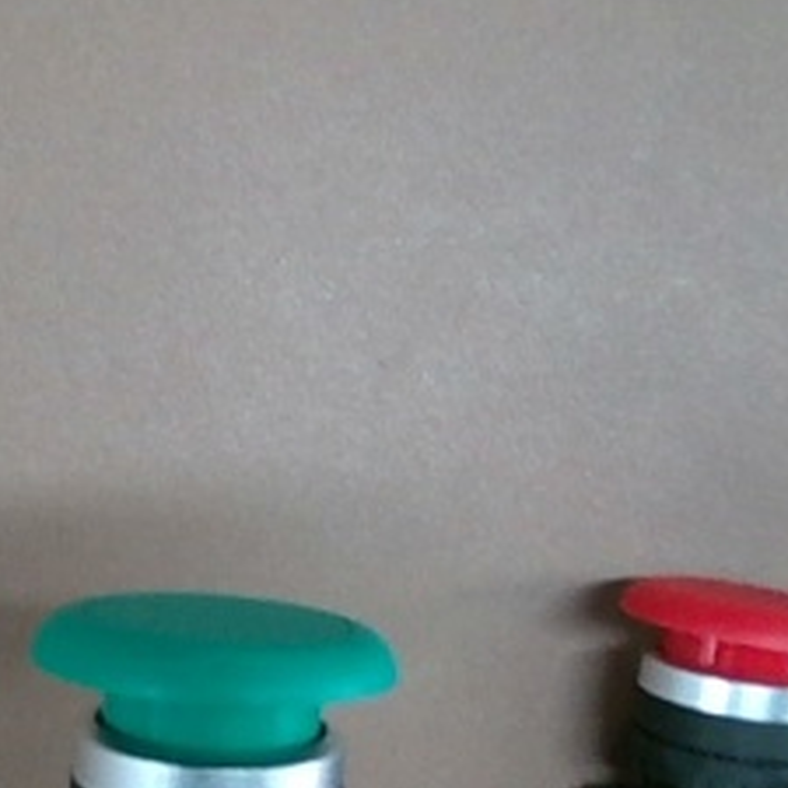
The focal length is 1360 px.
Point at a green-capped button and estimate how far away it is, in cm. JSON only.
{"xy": [215, 677], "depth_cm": 13.1}
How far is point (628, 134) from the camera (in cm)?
22.1
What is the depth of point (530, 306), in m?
0.223
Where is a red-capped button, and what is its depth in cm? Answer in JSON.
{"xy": [737, 632], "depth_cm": 20.0}
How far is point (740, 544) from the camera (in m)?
0.231
